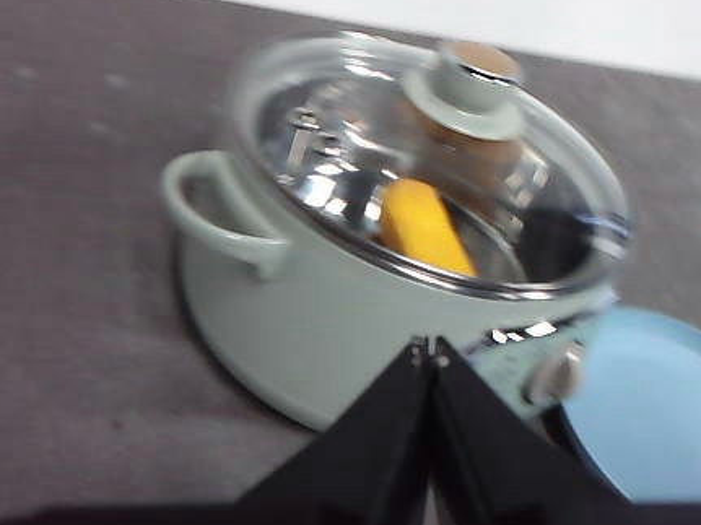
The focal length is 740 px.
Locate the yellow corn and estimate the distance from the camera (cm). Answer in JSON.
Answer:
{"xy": [426, 225], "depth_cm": 45.4}

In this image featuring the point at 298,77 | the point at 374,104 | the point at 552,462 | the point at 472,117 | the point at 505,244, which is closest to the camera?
the point at 552,462

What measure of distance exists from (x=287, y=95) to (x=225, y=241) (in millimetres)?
117

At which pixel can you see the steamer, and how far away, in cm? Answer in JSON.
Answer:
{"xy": [335, 295], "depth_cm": 33.6}

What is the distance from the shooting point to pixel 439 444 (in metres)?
0.106

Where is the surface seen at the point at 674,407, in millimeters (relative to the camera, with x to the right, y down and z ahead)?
(222, 100, 497)

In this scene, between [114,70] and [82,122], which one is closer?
[82,122]

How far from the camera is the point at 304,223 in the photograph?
1.088 feet

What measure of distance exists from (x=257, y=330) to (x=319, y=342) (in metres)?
0.036

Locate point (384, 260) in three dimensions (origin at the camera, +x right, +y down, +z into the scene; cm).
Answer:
(1.5, -0.1, 32.1)

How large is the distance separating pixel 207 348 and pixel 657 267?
0.408 meters

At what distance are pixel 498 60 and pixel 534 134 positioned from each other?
0.365 feet

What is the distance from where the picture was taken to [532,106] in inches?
19.13

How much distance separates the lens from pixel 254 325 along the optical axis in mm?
372

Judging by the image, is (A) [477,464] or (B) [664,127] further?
(B) [664,127]

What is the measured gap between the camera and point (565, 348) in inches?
14.35

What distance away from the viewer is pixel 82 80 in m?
0.609

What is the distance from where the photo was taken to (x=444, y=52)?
37.5 cm

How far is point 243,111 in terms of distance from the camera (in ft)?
1.230
